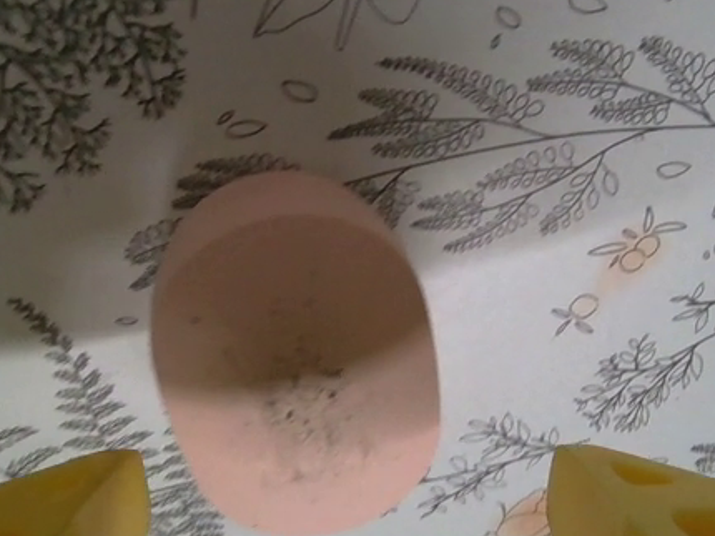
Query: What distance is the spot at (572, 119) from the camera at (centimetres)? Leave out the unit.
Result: 11.1
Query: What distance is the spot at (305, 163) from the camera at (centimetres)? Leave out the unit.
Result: 10.5
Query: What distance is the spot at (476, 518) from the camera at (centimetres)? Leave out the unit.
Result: 15.2
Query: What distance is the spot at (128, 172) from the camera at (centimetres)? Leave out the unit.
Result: 9.9
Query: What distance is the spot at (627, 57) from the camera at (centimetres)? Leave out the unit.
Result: 10.8
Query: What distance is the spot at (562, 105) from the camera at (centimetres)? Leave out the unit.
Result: 10.9
